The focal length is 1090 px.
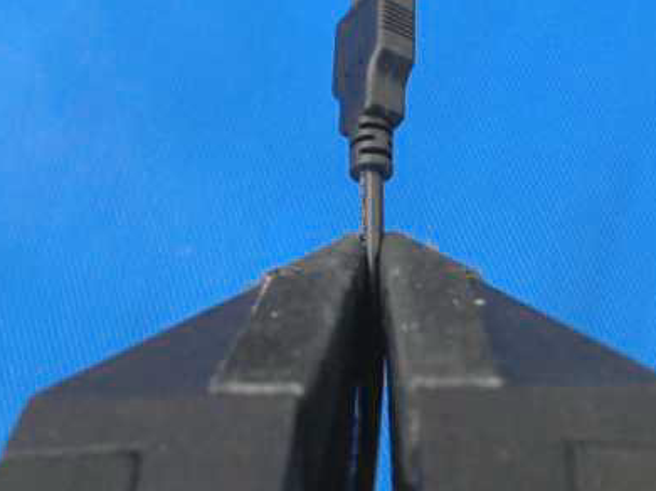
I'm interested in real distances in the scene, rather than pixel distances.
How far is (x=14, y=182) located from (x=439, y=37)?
4.47 inches

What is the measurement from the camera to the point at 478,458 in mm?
83

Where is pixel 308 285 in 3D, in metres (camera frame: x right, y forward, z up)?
(-0.002, 0.128, -0.005)

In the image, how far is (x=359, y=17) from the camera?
16.0cm

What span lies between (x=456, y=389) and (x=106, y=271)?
0.167 meters

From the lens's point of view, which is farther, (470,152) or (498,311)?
(470,152)

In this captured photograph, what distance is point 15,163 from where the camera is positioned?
0.262 m

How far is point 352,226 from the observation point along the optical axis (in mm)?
259

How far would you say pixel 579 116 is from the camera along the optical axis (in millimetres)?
277

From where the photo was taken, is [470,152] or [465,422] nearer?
[465,422]

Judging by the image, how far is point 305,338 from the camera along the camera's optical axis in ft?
0.363

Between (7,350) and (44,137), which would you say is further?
(44,137)

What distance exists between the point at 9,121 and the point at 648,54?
16.5 cm

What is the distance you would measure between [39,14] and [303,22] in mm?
68

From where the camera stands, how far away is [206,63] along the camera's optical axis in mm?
278

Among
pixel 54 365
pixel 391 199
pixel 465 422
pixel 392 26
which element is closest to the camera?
pixel 465 422

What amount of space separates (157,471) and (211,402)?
0.012m

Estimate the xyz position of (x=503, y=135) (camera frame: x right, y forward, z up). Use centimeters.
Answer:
(4.4, 27.3, 2.8)

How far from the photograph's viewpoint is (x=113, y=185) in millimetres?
261

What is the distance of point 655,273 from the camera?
258 millimetres

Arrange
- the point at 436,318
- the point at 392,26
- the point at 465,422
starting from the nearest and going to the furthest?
the point at 465,422 → the point at 436,318 → the point at 392,26

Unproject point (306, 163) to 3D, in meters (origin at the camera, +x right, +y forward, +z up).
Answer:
(-0.005, 0.266, 0.020)

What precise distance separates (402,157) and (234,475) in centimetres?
19.1
